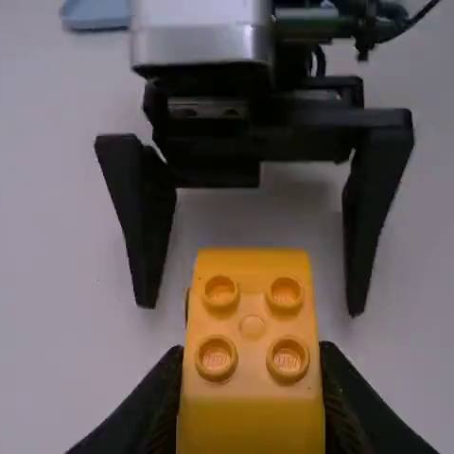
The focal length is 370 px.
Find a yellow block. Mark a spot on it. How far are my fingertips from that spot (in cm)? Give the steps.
Where the fingertips would meet: at (253, 364), depth ≈ 9.5 cm
Yellow block: at (253, 416), depth ≈ 7.7 cm
Forward = object depth - fingertip depth = 7.7 - 9.5 = -1.8 cm
Right of the fingertips ≈ 0.0 cm
Down from the fingertips ≈ 0.5 cm
Distance = √(forward² + right² + down²) = √((-1.8)² + 0.0² + 0.5²) = 1.9 cm
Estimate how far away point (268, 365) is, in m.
0.081
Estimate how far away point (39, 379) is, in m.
0.180
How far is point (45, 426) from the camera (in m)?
0.167
